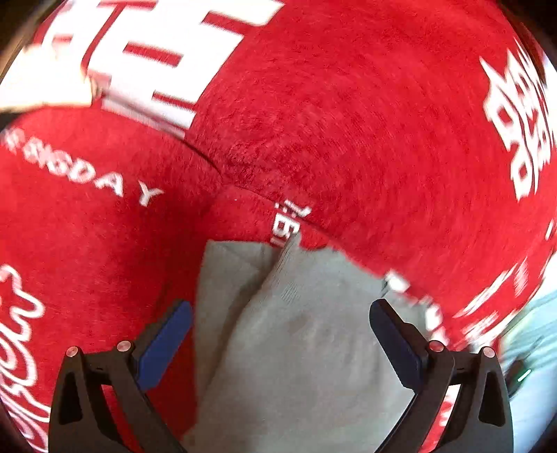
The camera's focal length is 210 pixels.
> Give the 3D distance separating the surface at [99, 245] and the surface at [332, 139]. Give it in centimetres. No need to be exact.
roughly 25 cm
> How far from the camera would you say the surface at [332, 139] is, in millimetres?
roughly 205 mm
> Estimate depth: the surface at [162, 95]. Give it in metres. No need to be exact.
roughly 0.17 m
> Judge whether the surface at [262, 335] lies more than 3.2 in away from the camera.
yes
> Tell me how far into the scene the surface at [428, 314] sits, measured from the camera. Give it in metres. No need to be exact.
roughly 0.41 m
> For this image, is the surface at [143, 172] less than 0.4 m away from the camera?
yes
